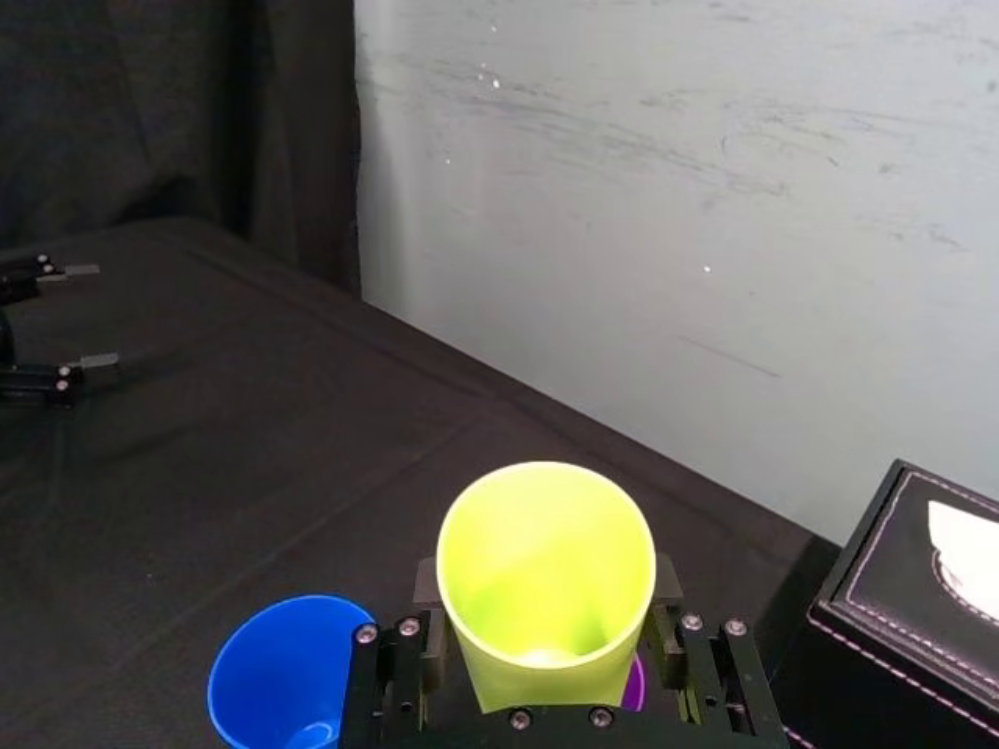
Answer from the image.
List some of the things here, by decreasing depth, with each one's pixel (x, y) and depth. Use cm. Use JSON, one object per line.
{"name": "blue plastic cup", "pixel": [278, 681], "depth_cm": 25.9}
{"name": "black leather box", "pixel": [887, 653], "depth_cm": 23.4}

